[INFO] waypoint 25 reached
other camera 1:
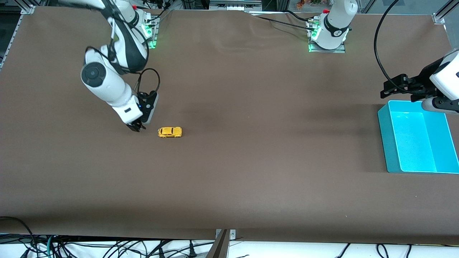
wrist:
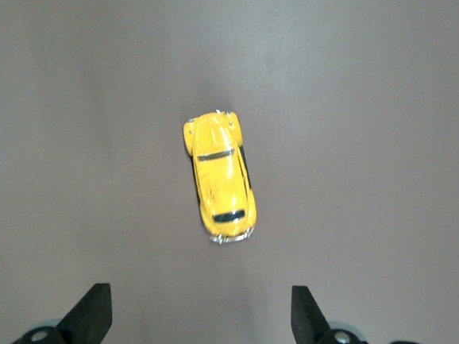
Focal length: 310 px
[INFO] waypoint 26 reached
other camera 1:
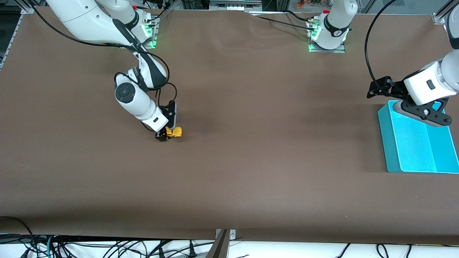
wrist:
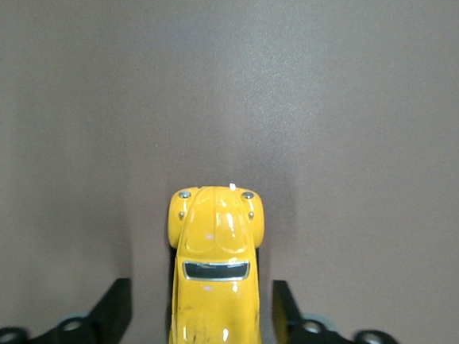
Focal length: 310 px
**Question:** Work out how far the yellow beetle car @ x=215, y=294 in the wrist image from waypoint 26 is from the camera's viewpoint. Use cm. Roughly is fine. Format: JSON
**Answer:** {"estimate_cm": 13}

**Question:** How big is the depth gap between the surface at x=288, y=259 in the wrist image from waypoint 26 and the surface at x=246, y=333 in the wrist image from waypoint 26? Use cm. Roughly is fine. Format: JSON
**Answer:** {"estimate_cm": 4}

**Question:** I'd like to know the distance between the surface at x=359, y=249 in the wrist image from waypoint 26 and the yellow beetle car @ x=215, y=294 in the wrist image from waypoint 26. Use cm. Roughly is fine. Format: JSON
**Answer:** {"estimate_cm": 9}

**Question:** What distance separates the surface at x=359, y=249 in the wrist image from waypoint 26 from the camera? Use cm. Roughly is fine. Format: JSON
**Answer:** {"estimate_cm": 17}

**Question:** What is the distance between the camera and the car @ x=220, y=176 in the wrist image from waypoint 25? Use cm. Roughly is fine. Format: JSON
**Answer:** {"estimate_cm": 24}

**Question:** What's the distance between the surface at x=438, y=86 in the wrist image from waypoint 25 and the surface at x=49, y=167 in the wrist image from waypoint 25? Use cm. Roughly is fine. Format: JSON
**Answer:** {"estimate_cm": 35}

